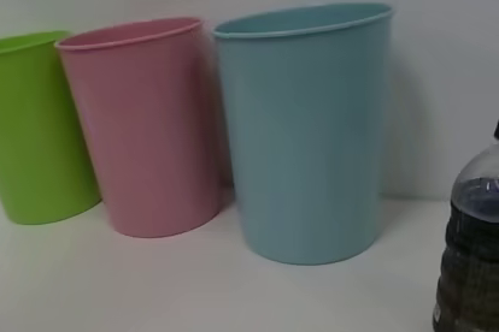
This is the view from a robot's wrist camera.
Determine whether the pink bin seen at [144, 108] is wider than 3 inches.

yes

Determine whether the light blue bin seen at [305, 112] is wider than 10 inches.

no

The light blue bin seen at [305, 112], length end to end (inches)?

10.5 inches

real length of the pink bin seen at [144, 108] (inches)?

10.4 inches

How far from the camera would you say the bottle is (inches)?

12.8 inches

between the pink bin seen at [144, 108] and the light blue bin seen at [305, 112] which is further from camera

the pink bin

